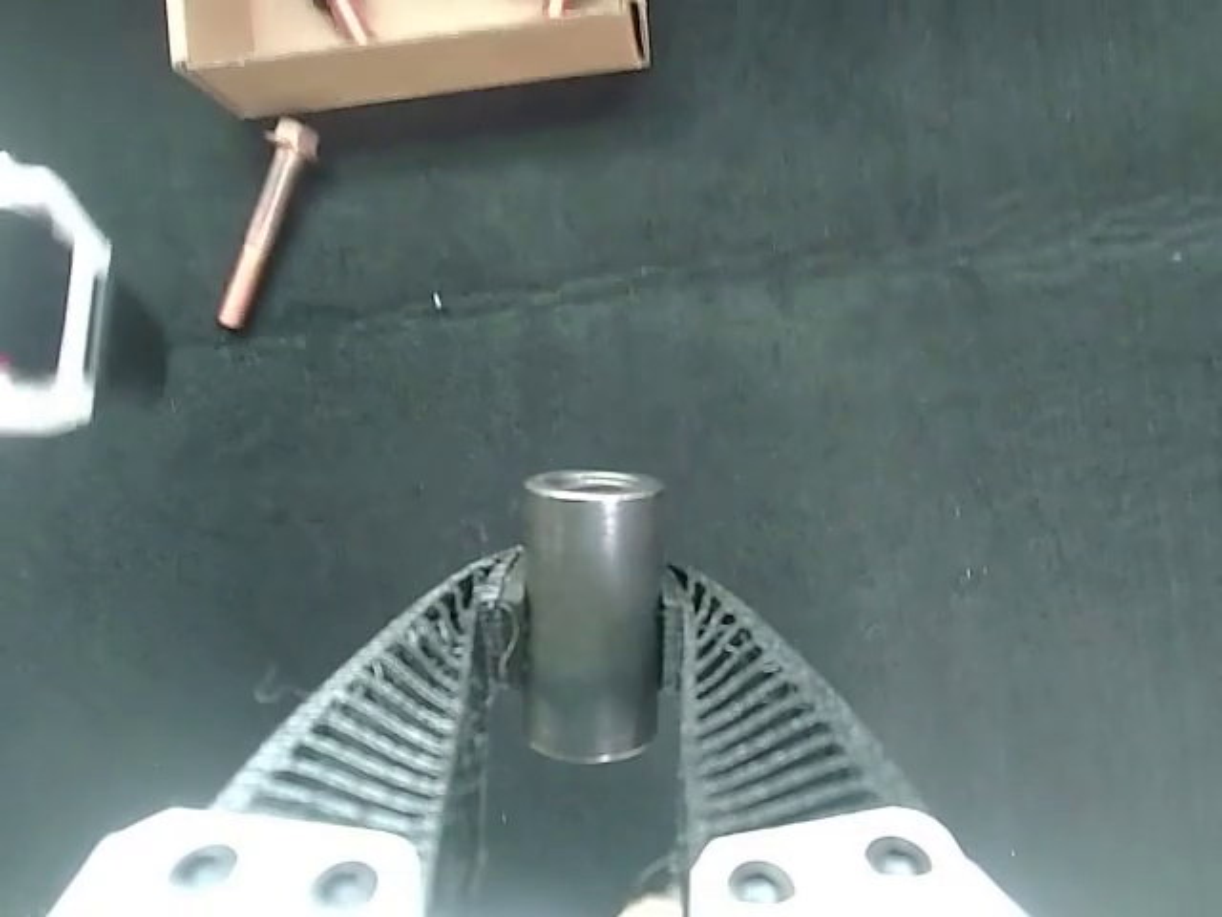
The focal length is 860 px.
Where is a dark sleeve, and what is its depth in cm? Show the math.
Position in the image: (590, 640)
Endpoints: (529, 617), (659, 617)
Apparent size = 659 - 529 = 130 px
Physical size ≈ 1.9 cm
Depth = focal length * physical size / apparent size = 860 * 1.9 / 130 = 12.6 cm
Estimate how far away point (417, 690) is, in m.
0.100
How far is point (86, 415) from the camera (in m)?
0.326
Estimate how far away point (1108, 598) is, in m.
0.277
